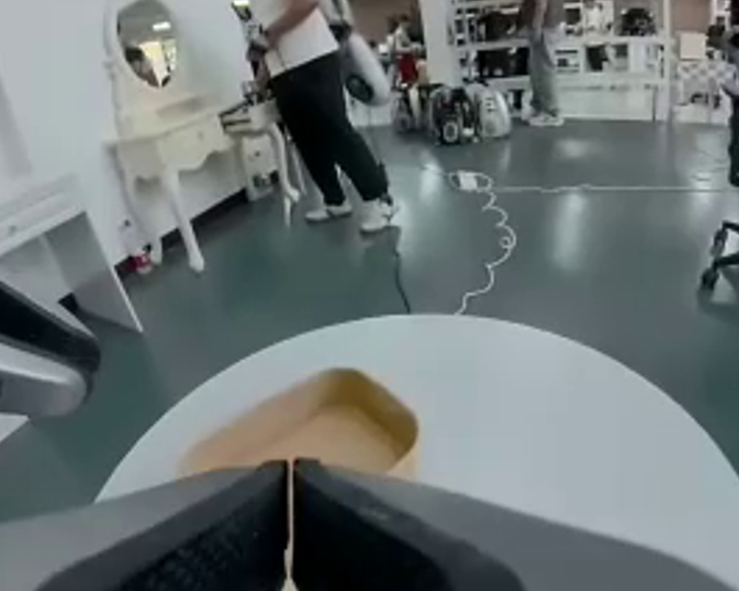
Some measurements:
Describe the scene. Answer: A dark gripper is over a round white table that holds a tan, open-topped tray. Behind it is a room with a shiny grey-green floor, a white vanity with an oval mirror, and cables running across the floor. People are standing in the background near shelves and equipment.
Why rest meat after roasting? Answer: So it keeps its juices
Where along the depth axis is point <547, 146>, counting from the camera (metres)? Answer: About 3.09 m.
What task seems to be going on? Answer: Handling a tray on a table
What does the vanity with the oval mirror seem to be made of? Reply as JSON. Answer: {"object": "vanity with oval mirror", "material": "painted wood"}
